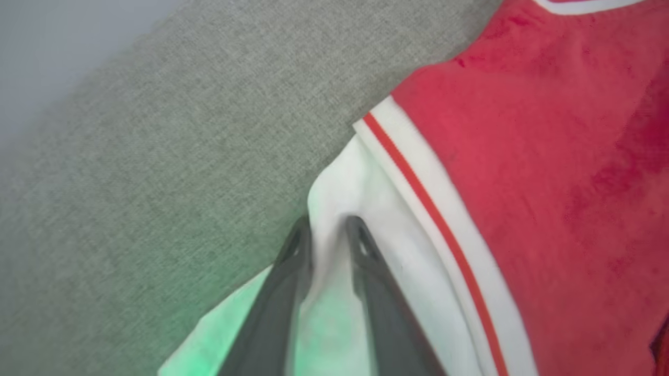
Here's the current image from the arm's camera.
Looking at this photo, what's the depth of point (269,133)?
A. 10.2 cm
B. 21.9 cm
A
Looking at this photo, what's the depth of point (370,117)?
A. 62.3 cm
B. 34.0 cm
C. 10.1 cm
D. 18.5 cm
C
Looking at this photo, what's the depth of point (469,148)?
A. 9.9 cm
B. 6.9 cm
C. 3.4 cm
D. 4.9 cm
A
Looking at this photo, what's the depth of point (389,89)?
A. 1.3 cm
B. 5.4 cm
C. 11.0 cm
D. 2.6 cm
C
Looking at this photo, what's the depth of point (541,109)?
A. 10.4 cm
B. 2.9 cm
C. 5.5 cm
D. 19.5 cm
A
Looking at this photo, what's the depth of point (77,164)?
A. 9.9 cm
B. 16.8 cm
A
